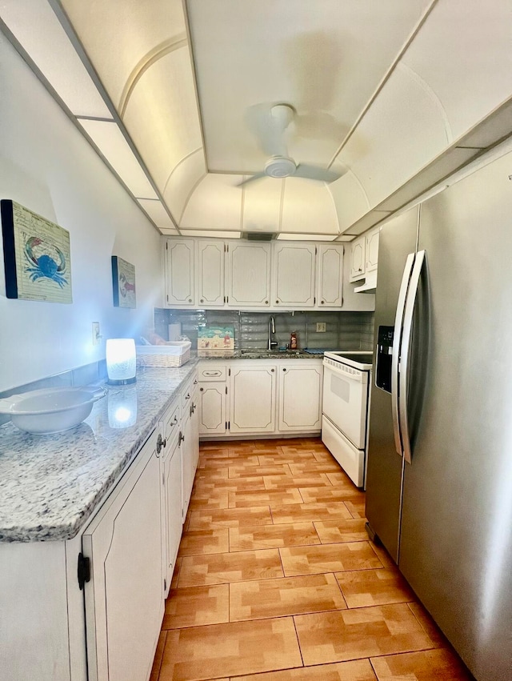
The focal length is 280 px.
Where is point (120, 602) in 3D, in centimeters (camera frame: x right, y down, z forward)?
(-33, 64, 67)

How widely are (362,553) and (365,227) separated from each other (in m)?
2.54

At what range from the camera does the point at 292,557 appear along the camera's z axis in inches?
58.5

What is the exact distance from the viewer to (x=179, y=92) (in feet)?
4.66

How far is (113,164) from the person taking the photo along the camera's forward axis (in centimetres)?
156

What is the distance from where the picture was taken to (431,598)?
1.11 meters

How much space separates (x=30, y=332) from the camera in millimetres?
992

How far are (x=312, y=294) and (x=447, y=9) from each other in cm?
216

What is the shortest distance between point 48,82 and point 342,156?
1736mm

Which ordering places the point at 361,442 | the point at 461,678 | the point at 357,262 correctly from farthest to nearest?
the point at 357,262 → the point at 361,442 → the point at 461,678

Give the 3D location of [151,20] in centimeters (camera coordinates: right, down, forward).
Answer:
(-40, -124, 107)

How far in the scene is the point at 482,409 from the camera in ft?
2.94

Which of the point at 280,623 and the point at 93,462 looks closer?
the point at 93,462

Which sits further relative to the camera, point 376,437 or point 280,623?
point 376,437

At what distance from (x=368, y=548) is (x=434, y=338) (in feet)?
4.15

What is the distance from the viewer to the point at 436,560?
109 centimetres

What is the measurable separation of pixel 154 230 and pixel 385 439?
2.59 m

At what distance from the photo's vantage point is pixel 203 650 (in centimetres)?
106

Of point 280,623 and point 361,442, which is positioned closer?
point 280,623

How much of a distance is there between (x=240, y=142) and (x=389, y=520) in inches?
95.2

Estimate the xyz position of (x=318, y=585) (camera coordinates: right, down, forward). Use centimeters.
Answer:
(30, 118, 133)

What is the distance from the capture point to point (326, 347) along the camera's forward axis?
3340 millimetres

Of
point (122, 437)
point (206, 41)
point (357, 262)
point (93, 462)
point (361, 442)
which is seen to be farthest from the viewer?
point (357, 262)
